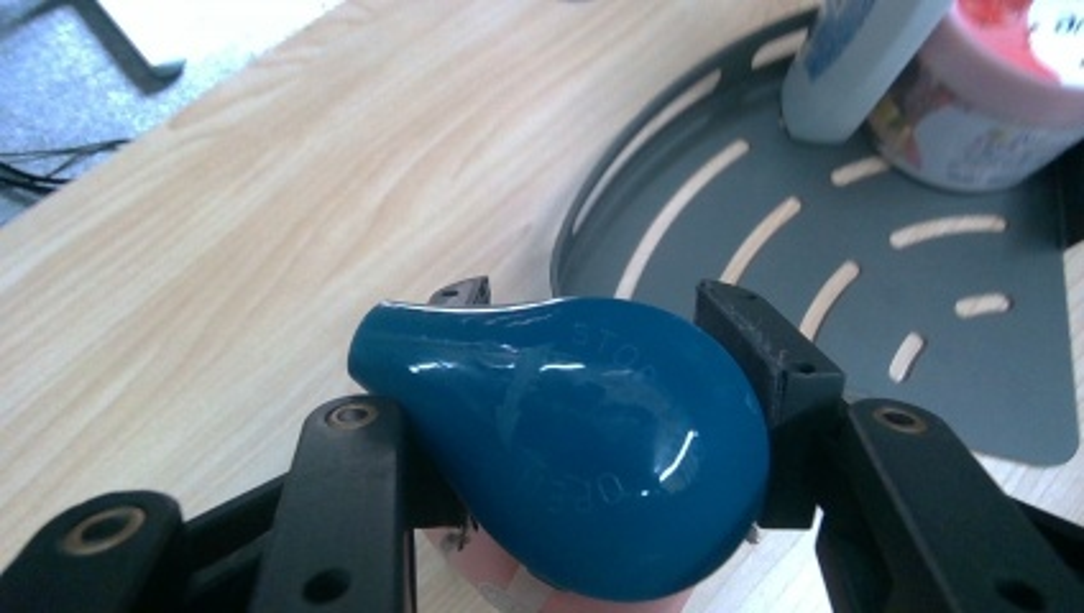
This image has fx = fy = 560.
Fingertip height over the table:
128mm
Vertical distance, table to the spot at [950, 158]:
24mm
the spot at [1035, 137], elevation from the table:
45mm
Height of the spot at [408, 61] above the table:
0mm
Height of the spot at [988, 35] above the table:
71mm
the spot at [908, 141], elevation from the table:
21mm
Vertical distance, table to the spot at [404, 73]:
0mm
